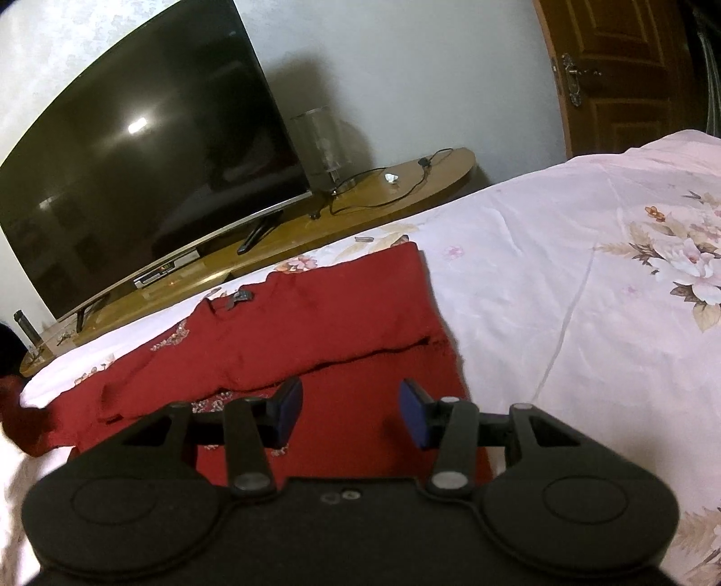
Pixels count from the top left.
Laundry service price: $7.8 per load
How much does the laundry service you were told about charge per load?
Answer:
The laundry service charges $7.8 per load.
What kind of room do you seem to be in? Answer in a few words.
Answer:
A bedroom
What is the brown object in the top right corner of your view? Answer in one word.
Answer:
Door
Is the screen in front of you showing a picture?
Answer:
No, the screen is dark.
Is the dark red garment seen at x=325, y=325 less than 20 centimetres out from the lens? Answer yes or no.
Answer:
no
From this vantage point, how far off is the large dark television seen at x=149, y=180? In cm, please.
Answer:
The depth is 76.7 centimetres.
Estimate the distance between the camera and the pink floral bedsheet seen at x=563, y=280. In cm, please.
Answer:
26.4 centimetres from the camera.
